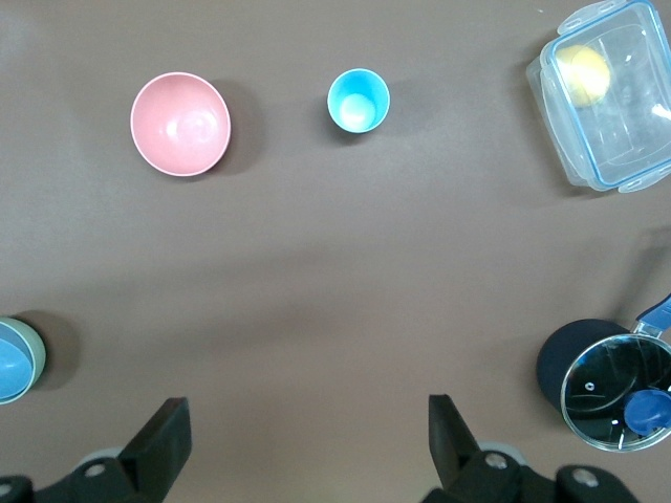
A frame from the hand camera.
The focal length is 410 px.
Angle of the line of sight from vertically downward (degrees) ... 9
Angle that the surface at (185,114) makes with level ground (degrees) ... 11
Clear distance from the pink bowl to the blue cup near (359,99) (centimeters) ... 13.9
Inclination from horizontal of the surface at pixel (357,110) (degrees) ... 3
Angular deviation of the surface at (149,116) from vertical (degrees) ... 53
